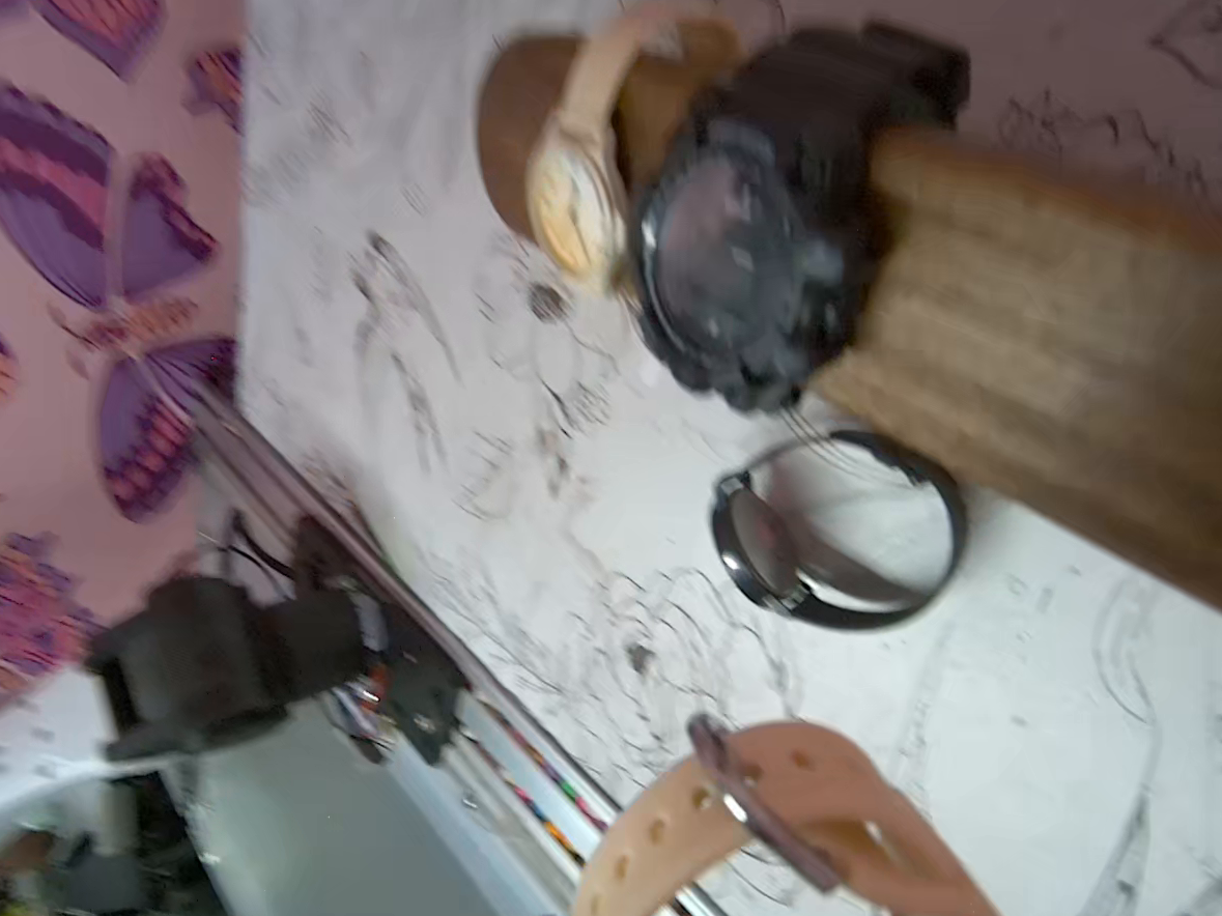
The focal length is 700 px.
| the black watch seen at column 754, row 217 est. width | 0.04 metres |
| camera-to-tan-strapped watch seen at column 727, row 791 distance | 0.07 metres |
